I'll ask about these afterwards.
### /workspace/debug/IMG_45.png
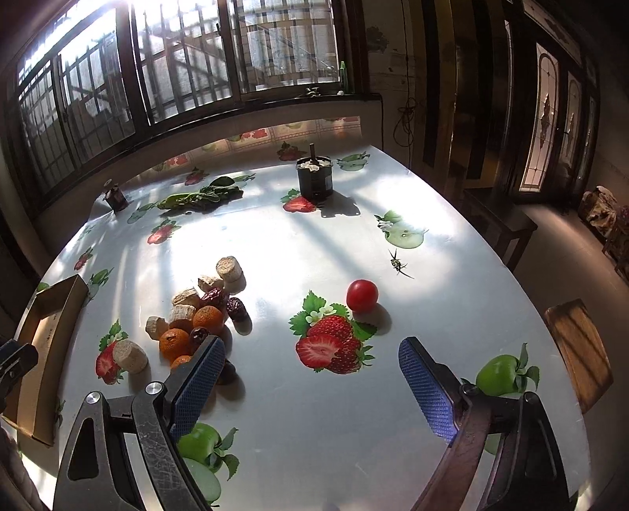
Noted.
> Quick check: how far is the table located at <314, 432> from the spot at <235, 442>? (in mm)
64
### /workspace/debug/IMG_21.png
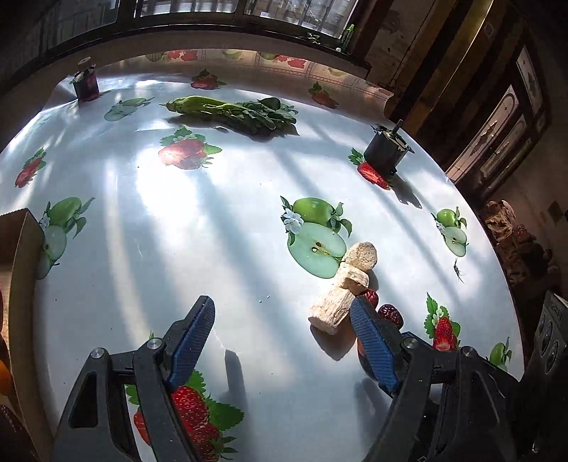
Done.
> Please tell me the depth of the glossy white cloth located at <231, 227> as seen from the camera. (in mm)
177
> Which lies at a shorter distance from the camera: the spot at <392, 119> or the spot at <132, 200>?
spot at <132, 200>
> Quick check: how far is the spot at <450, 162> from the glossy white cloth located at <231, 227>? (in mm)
2623
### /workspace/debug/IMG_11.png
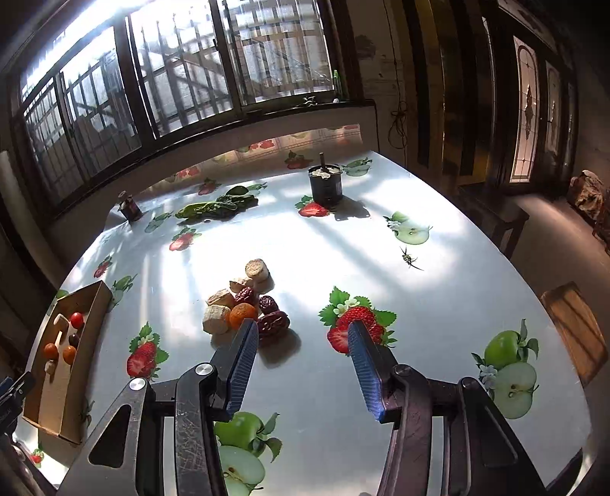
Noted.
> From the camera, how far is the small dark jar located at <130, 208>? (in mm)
583
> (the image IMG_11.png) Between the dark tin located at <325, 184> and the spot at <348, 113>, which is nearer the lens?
dark tin located at <325, 184>
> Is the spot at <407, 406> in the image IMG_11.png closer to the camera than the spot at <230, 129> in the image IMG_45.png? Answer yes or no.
yes
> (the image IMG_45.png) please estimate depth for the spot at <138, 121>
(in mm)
955
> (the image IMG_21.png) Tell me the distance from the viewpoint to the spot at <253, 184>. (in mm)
213
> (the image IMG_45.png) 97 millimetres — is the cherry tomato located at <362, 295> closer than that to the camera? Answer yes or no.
no
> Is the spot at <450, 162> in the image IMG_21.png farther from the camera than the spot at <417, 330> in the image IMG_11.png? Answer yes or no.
yes
